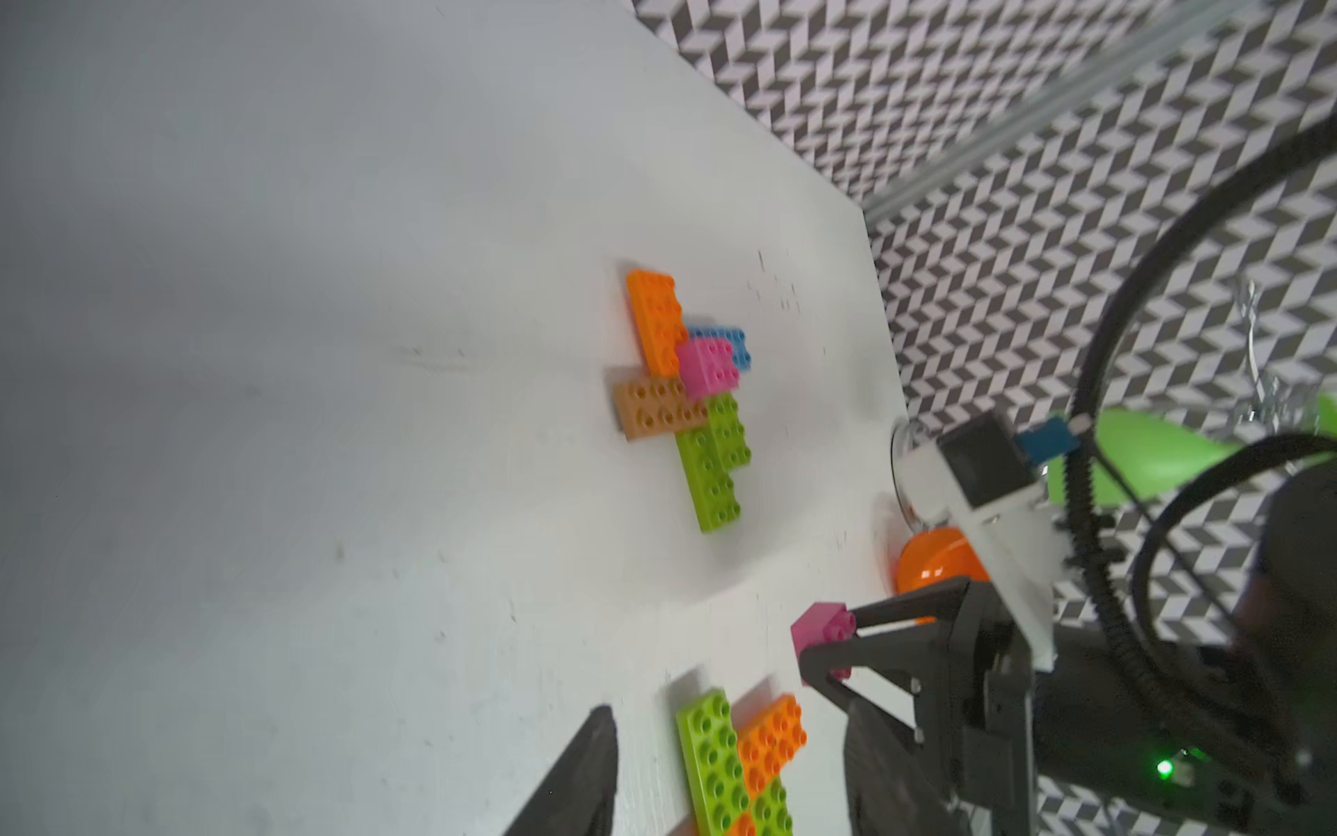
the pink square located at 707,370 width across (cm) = 3.7
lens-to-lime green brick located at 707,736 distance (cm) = 25.8
